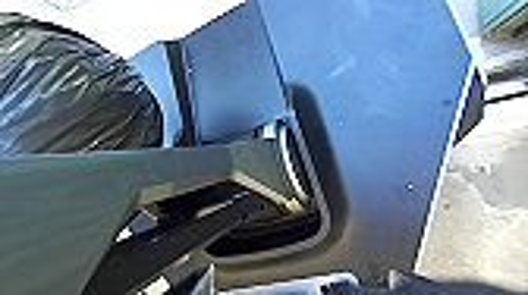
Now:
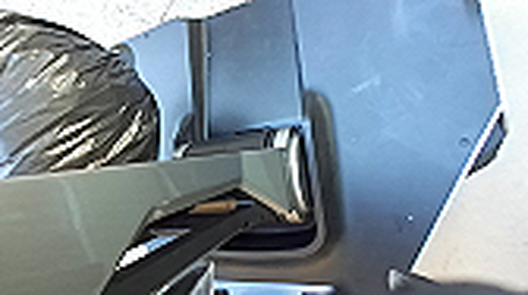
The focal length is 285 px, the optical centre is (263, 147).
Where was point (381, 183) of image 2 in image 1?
[375, 159]
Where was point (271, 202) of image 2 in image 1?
[267, 189]
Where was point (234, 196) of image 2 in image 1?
[229, 189]
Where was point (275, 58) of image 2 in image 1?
[252, 61]
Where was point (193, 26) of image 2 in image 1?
[171, 48]
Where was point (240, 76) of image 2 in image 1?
[223, 85]
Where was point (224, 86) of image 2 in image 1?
[209, 97]
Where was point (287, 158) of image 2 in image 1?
[278, 148]
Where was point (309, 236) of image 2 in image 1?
[315, 225]
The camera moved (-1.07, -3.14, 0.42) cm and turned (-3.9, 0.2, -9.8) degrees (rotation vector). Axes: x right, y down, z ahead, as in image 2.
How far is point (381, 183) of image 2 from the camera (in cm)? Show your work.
Match in image 1: (375, 159)
Lens distortion: small
With the camera's turn undone = (375, 159) rotated by (3.9, -0.2, 9.8) degrees = (372, 158)
Disparity in y = 158 - 183 = -25 px
Pixels from centre = 158 - 147 = 11 px
Depth = (focal length × move down - pixels from centre × move ahead) / disparity = (285 × (-3.14) - 11 × 0.42) / (-25) = (-894.9 - 4.62) / (-25) = -899.52 / (-25) = 36.0 cm
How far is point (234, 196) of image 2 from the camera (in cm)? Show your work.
Match in image 1: (229, 189)
Lens distortion: small
With the camera's turn undone = (229, 189) rotated by (3.9, -0.2, 9.8) degrees = (223, 163)
Disparity in y = 163 - 196 = -33 px
Pixels from centre = 163 - 147 = 16 px
Depth = (focal length × move down - pixels from centre × move ahead) / disparity = (285 × (-3.14) - 16 × 0.42) / (-33) = (-894.9 - 6.72) / (-33) = -901.62 / (-33) = 27.3 cm
